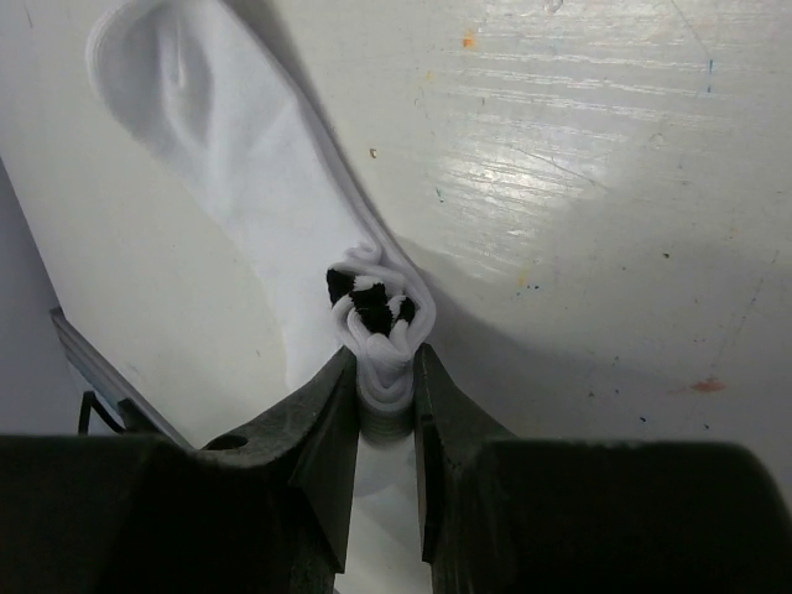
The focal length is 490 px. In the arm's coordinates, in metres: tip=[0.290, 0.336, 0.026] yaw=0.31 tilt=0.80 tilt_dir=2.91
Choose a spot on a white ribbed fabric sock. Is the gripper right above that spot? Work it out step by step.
White ribbed fabric sock: pixel (177, 68)
Going straight down, the gripper lands at: (419, 334)
Offset right in the picture ≈ -0.099 m
Offset up in the picture ≈ 0.077 m
Picture right, in the arm's axes = (cos(yaw), sin(yaw)) = (cos(0.31), sin(0.31)) = (0.952, 0.305)
Picture up, in the arm's axes = (-sin(yaw), cos(yaw)) = (-0.305, 0.952)
Move = offset right × picture right + offset up × picture up = -0.099 × (0.952, 0.305) + 0.077 × (-0.305, 0.952) = (-0.118, 0.043) m
Goal = tip + move = (0.290, 0.336) + (-0.118, 0.043) = (0.172, 0.379) m
Distance to move = √((-0.118)² + 0.043²) = 0.126 m
Lined up (within 0.02 m)? 0.126 ≥ 0.02, so no
